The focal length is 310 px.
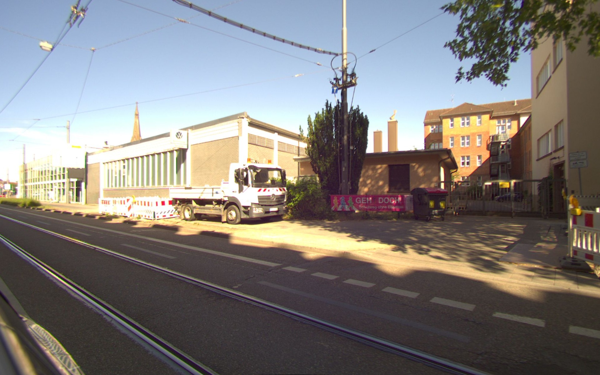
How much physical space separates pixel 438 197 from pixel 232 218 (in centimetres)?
898

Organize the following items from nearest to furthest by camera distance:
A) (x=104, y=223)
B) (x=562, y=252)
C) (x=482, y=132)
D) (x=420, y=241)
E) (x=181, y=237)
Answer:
1. (x=562, y=252)
2. (x=420, y=241)
3. (x=181, y=237)
4. (x=104, y=223)
5. (x=482, y=132)

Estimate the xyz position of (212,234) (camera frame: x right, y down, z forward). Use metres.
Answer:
(-2.92, 1.63, 10.96)

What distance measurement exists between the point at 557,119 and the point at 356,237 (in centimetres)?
1347

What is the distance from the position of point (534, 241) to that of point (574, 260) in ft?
10.8

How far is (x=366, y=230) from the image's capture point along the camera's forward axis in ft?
37.8

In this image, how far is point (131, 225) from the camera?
15328 millimetres

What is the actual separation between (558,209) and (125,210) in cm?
2365

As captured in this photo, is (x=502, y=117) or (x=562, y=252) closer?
(x=562, y=252)

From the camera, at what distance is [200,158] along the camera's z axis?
21153mm

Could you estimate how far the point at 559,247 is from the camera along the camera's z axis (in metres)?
8.09

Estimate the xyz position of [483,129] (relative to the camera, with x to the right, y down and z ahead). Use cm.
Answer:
(3960, -1171, 6576)

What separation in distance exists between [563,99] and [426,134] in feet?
215

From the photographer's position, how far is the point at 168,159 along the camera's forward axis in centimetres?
2419

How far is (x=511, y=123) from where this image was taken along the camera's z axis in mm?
68068

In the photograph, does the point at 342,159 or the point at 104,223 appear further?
the point at 104,223

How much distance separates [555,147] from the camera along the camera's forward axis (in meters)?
16.3

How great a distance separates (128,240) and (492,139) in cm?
7838

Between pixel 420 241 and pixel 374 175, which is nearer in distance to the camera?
pixel 420 241

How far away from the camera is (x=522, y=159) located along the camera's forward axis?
213ft

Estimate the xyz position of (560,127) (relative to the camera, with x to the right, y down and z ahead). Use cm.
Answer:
(1332, -286, 1564)

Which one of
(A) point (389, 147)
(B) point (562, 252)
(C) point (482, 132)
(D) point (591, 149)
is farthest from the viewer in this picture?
(C) point (482, 132)

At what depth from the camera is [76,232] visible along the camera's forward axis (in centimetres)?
1246
